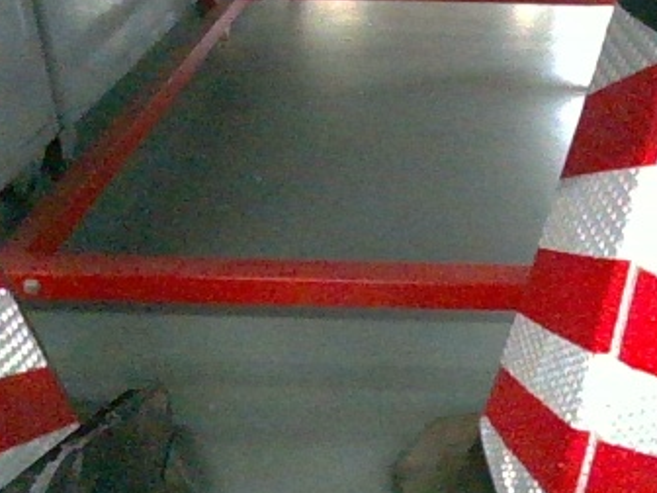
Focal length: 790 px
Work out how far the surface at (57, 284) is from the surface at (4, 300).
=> ~321mm
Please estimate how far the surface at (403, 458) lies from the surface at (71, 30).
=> ~949mm
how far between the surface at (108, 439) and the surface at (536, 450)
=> ~539mm
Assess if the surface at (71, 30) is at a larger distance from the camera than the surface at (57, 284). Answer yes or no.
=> Yes
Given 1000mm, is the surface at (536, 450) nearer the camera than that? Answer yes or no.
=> Yes
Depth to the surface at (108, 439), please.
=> ~87mm
